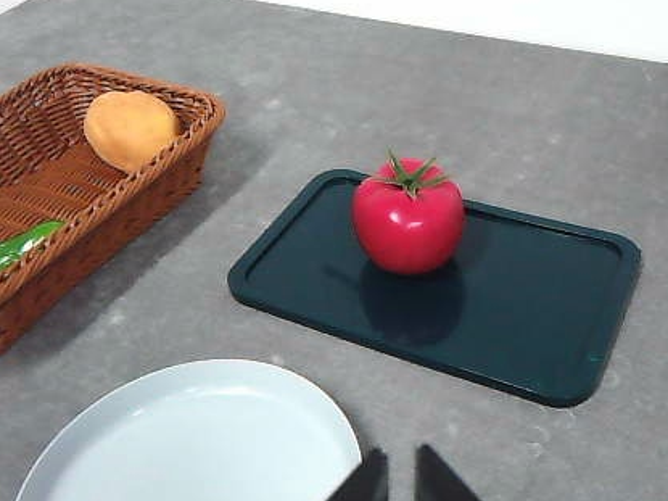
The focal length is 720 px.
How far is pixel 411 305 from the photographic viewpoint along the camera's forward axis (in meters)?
0.493

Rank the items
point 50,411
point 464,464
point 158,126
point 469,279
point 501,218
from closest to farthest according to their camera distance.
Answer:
point 464,464, point 50,411, point 469,279, point 501,218, point 158,126

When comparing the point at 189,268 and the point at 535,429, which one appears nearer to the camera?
the point at 535,429

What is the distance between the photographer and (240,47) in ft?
2.686

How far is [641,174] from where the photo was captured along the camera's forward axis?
0.581 metres

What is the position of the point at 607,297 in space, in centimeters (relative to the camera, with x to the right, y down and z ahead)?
(18.4, 3.1, 47.5)

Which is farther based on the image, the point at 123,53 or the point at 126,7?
the point at 126,7

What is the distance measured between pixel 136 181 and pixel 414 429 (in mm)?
266

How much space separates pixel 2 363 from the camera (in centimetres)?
49.9

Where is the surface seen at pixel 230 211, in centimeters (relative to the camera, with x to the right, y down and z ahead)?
(-8.2, -3.1, 59.8)

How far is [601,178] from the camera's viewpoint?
583mm

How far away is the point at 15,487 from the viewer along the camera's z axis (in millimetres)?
423

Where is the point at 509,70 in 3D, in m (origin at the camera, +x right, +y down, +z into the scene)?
(0.176, -0.181, 0.730)

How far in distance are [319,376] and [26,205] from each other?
31.1cm

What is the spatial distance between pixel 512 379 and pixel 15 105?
1.551 feet

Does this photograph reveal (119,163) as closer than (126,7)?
Yes

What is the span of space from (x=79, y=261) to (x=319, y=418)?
0.221m

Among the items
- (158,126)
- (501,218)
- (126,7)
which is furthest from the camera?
(126,7)

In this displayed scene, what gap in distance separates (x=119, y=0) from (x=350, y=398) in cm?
69.6

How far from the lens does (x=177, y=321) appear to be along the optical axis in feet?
1.676

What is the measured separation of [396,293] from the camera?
0.503 m

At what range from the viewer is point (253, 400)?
1.447 feet

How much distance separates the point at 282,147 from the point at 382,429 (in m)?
0.321
